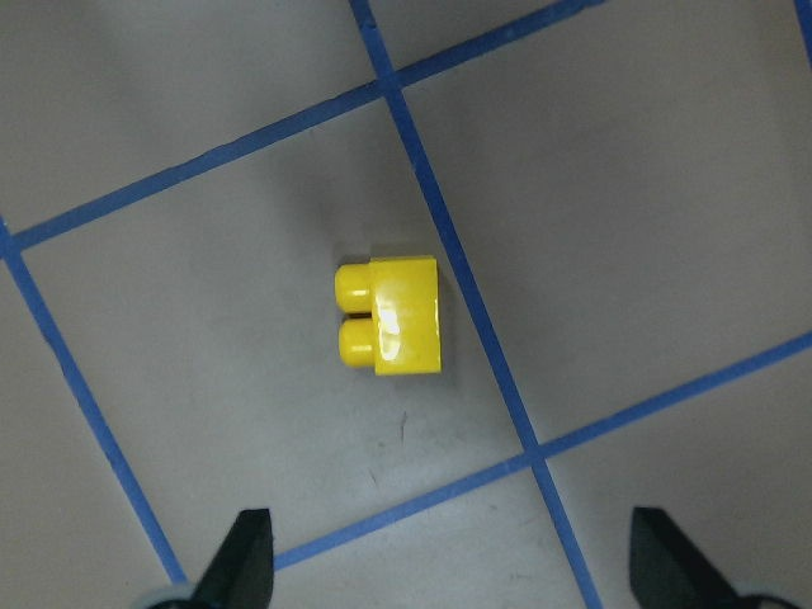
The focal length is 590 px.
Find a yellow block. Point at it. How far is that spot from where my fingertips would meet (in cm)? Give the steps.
Where the fingertips would meet: at (454, 517), depth: about 16.0 cm
Yellow block: at (393, 291), depth: about 31.7 cm
Ahead = object depth - fingertip depth = 31.7 - 16.0 = 15.7 cm
Right of the fingertips: about -2.1 cm
Down from the fingertips: about -6.6 cm
Total distance = sqrt(ahead^2 + right^2 + down^2) = sqrt(15.7^2 + (-2.1)^2 + (-6.6)^2) = 17.2 cm
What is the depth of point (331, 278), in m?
0.35
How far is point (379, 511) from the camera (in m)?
0.37
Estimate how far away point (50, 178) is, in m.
0.33
